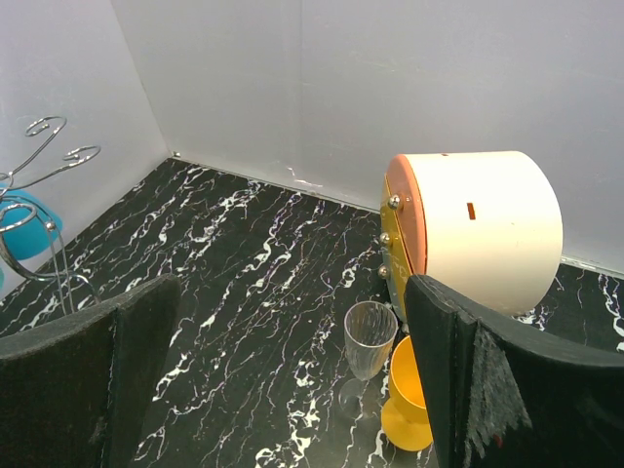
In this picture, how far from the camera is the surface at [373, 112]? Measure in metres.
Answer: About 0.693 metres from the camera.
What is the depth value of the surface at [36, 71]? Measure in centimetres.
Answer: The camera is 67.3 centimetres from the surface at [36, 71].
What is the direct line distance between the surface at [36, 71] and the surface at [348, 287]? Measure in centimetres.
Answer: Best guess: 67.1 centimetres.
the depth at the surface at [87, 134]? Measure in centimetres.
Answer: 79.1 centimetres.
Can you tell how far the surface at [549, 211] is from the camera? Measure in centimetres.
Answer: Estimated at 44.7 centimetres.
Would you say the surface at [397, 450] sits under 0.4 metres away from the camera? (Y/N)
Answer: N.
